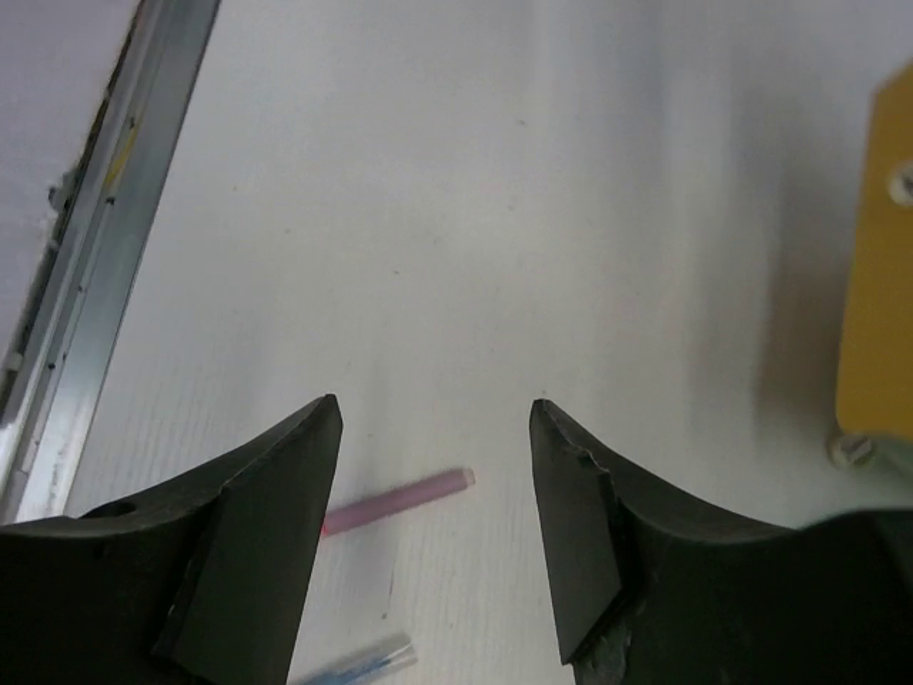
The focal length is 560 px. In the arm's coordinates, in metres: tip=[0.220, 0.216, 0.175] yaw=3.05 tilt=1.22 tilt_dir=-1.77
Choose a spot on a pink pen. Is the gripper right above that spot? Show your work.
Pink pen: pixel (400, 500)
Spot straight below the gripper: (364, 473)
Error right in the picture ~ 0.018 m
Error up in the picture ~ -0.013 m
Picture right, in the arm's axes = (cos(yaw), sin(yaw)) = (cos(3.05), sin(3.05)) = (-0.996, 0.091)
Picture up, in the arm's axes = (-sin(yaw), cos(yaw)) = (-0.091, -0.996)
Move = error right * picture right + error up * picture up = 0.018 * (-0.996, 0.091) + (-0.013) * (-0.091, -0.996) = (-0.017, 0.015) m
Target = tip + move = (0.220, 0.216) + (-0.017, 0.015) = (0.203, 0.231) m
Distance to move = sqrt((-0.017)**2 + 0.015**2) = 0.023 m
Lined up (within 0.02 m)? 0.023 >= 0.02, so no
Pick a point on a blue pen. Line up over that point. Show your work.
Blue pen: pixel (357, 661)
Spot straight below the gripper: (364, 473)
Error right in the picture ~ 0.001 m
Error up in the picture ~ -0.089 m
Picture right, in the arm's axes = (cos(yaw), sin(yaw)) = (cos(3.05), sin(3.05)) = (-0.996, 0.091)
Picture up, in the arm's axes = (-sin(yaw), cos(yaw)) = (-0.091, -0.996)
Move = error right * picture right + error up * picture up = 0.001 * (-0.996, 0.091) + (-0.089) * (-0.091, -0.996) = (0.007, 0.089) m
Target = tip + move = (0.220, 0.216) + (0.007, 0.089) = (0.227, 0.305) m
Distance to move = sqrt(0.007**2 + 0.089**2) = 0.089 m
Lined up before the move (within 0.02 m)? 0.089 >= 0.02, so no
